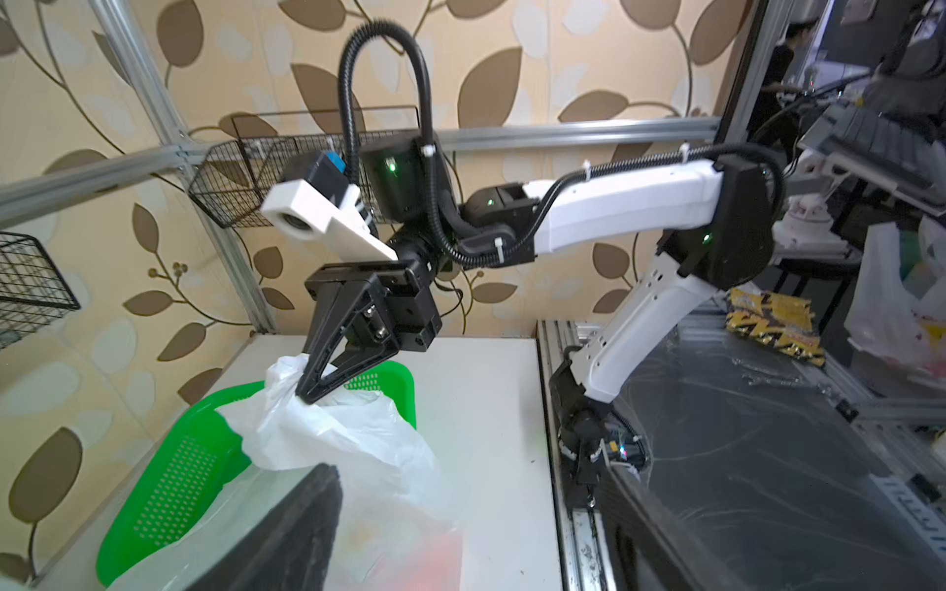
<question>Fingertips: closer than 11 inches to the plastic bag seen at <372, 436>?</question>
<answer>Yes.</answer>
